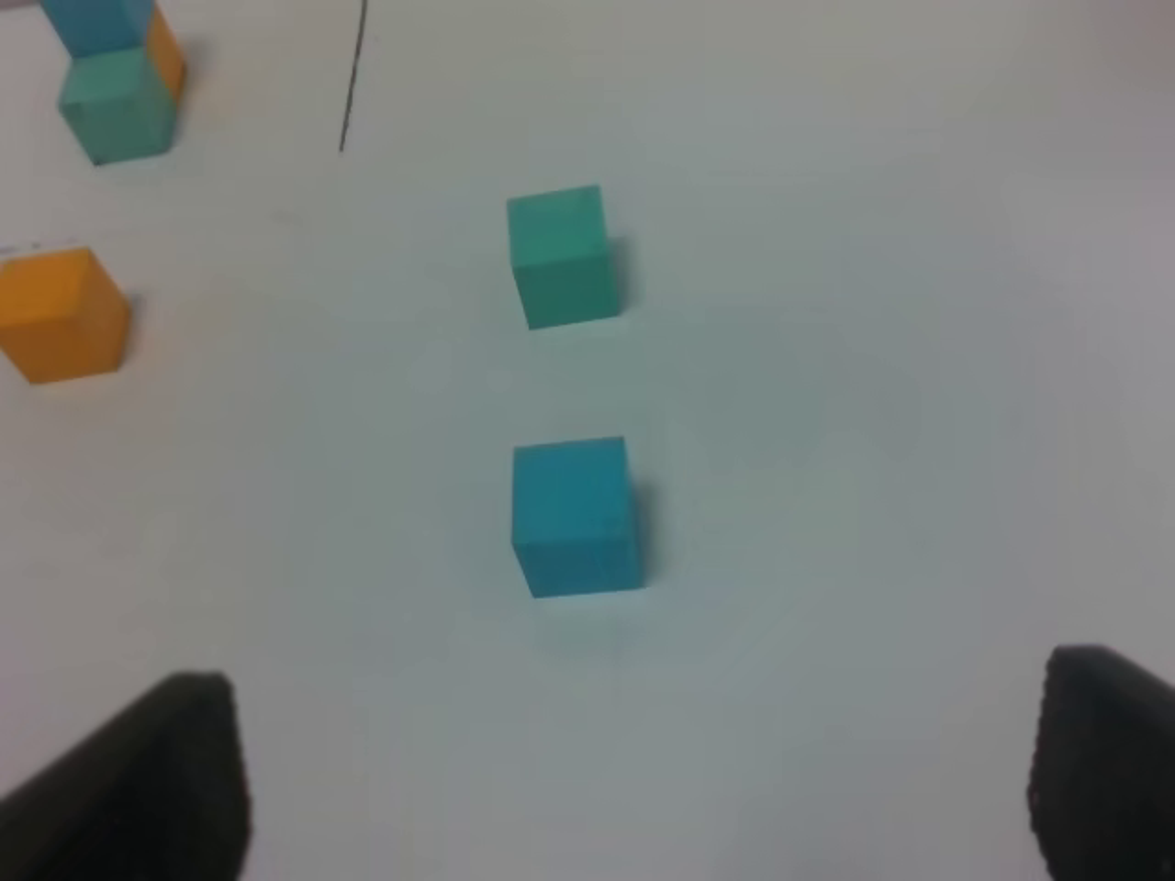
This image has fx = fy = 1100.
Looking at the picture, what's the actual width of the blue cube at (579, 516)? No need to be exact.
42 mm
need distance the teal-green cube at (560, 254) to the blue cube at (579, 516)
No need to be exact.
133 mm
Guess how far the teal-green cube at (560, 254) is from the lens. No need to be exact.
455 mm
what is distance of the blue cube at (579, 516) to the camera
No need to be exact.
370 mm
